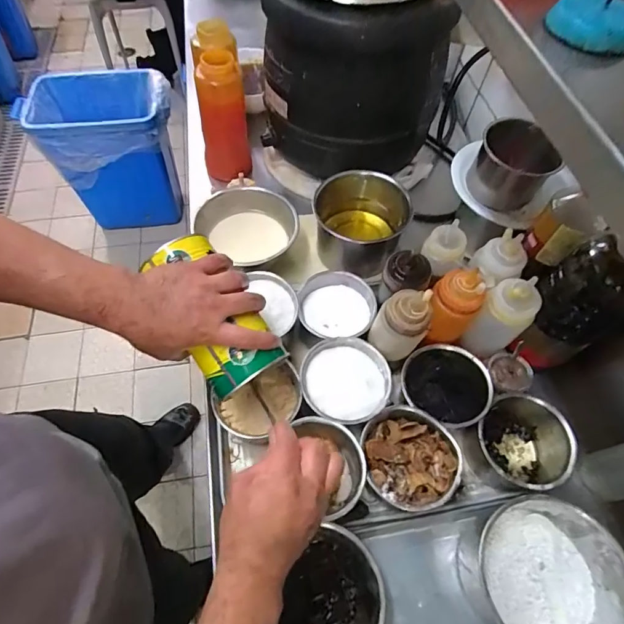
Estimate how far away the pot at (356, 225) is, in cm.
68.5
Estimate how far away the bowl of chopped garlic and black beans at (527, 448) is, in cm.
54.3
